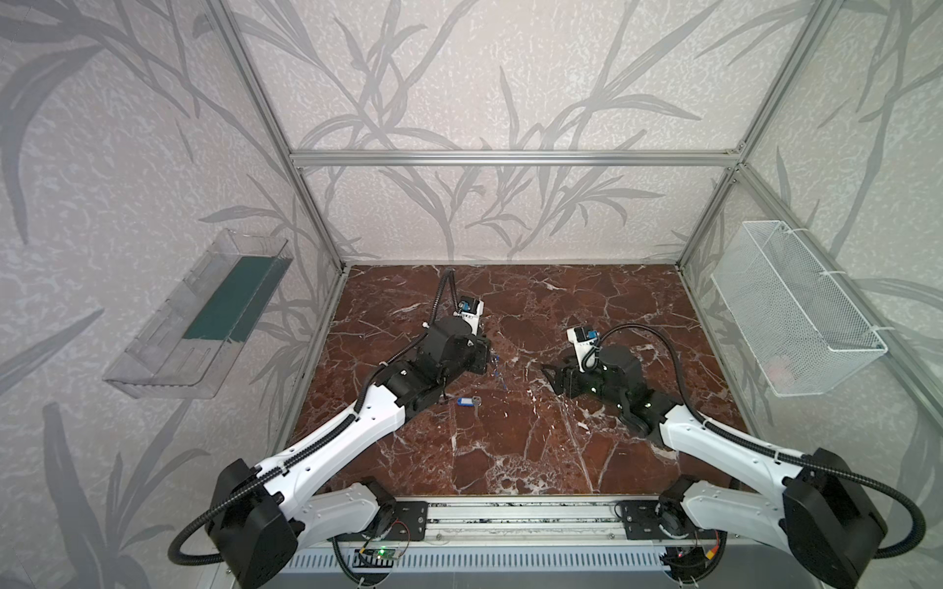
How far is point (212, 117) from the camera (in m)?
0.734
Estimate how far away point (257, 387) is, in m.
0.871
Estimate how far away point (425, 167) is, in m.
1.015
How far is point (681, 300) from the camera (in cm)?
115.8
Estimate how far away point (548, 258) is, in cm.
127.7
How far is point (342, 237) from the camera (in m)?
1.196
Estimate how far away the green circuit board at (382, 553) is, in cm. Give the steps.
Edges: (363, 553), (400, 553)
Actual size ≈ 7.6 cm
Size in the image = 400 - 363 = 37 px
Focal length ≈ 360 px
Distance from the camera = focal length * actual size / size in the image = 360 * 7.6 / 37 = 73.9 cm
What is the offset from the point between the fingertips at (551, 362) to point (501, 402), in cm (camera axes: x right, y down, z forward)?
-11.5, 11.9, 9.4
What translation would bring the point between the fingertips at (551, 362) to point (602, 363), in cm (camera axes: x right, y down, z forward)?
6.3, -3.2, -18.4
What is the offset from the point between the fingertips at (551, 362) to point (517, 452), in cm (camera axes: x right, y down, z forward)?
-7.7, 21.4, 1.4
